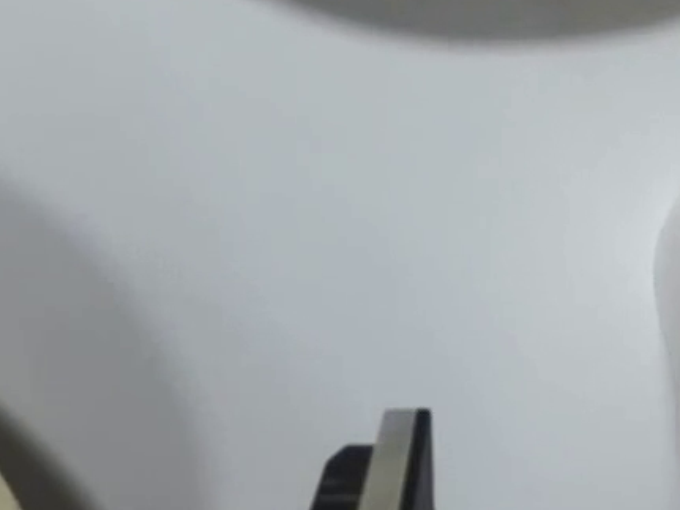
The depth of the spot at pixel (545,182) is 247 mm.
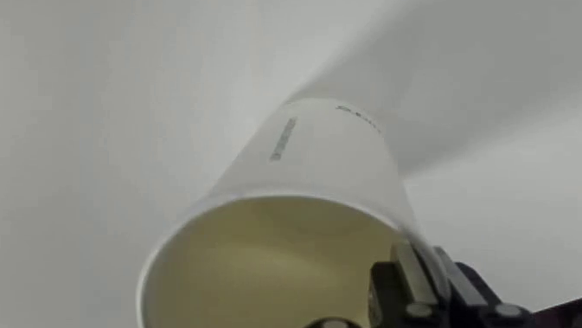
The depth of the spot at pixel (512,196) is 239 mm.
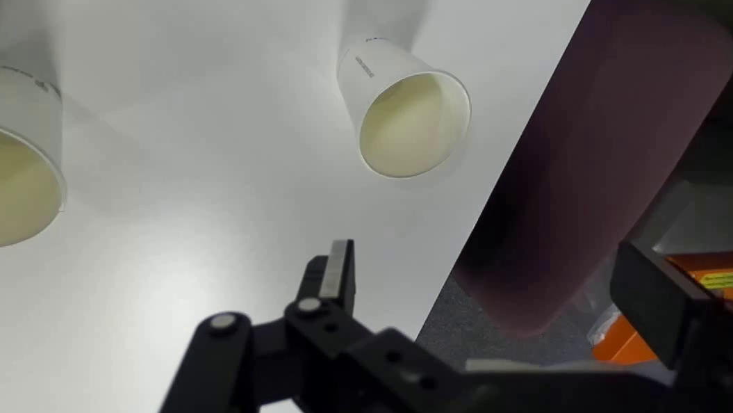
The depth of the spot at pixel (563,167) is 619 mm.
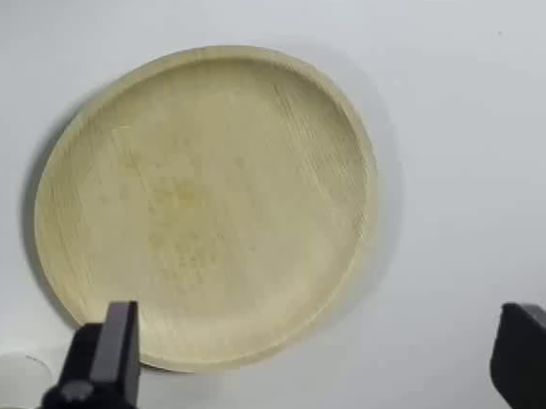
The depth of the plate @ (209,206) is 487 mm.
